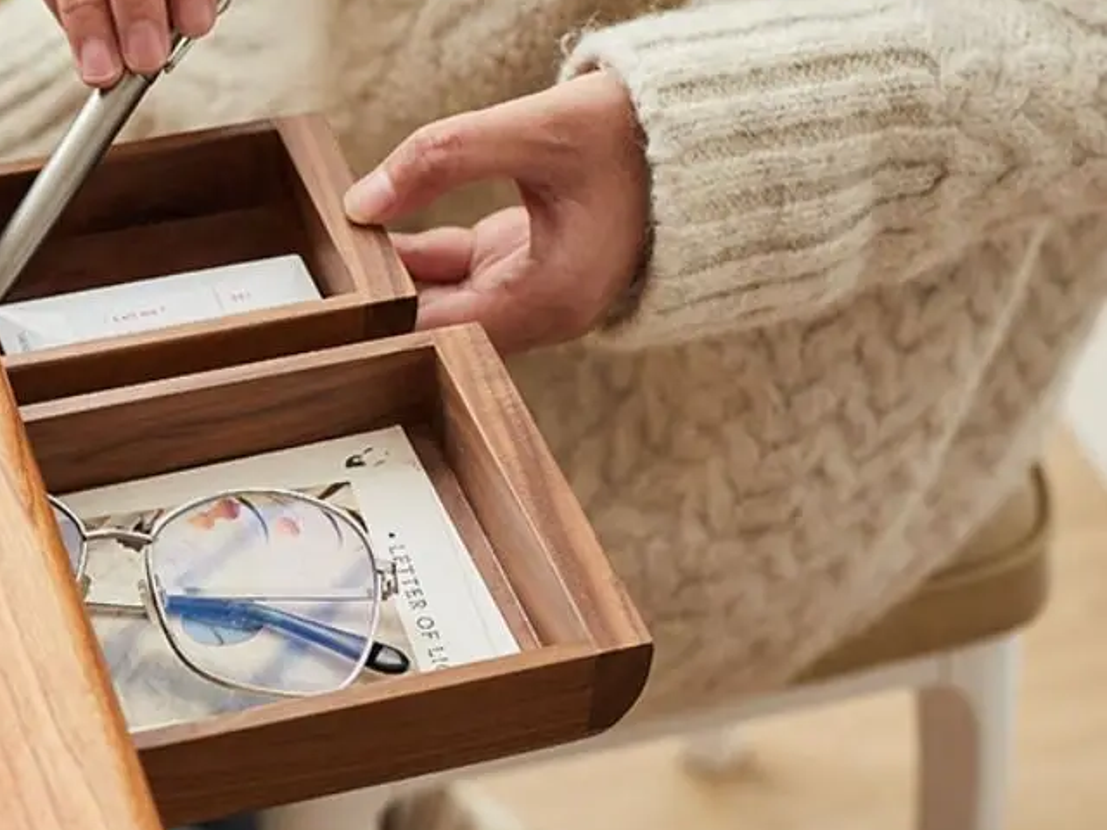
Q: Can you estimate how wide the wooden drawer box at (486, 514) actually is? Round it. Write numbers in words.
A: Six inches
Q: What's the camera depth reading for the eyeglasses? Round it. Write numbers in words.
A: Thirty-seven inches
Q: what's the real distance the wooden drawer box at (486, 514) to the eyeglasses at (255, 588)
Round it. Write numbers in words.
A: Three inches
